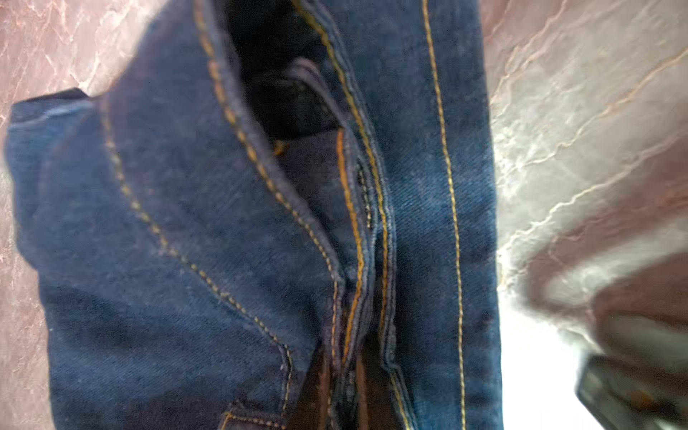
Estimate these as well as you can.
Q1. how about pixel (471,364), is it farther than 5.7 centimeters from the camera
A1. Yes

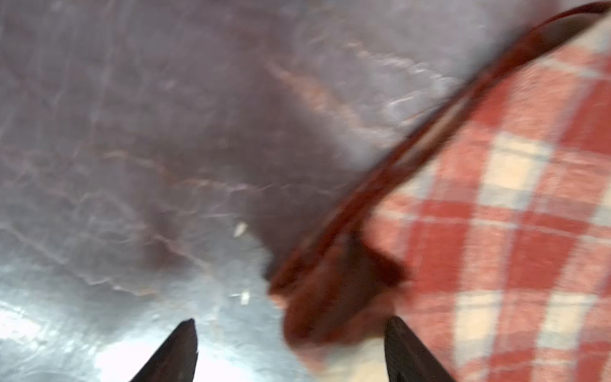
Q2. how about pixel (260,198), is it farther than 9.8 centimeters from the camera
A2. Yes

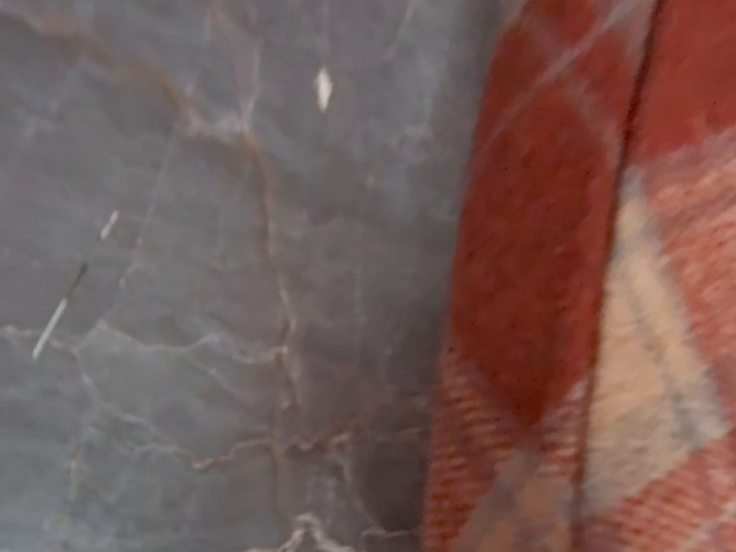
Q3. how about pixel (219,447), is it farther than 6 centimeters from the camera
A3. Yes

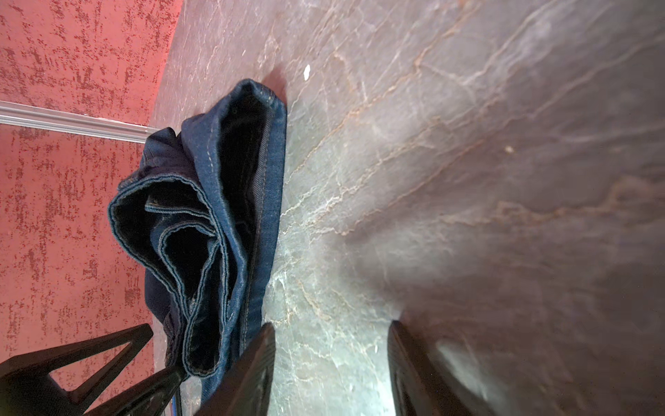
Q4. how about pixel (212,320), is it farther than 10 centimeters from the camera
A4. Yes

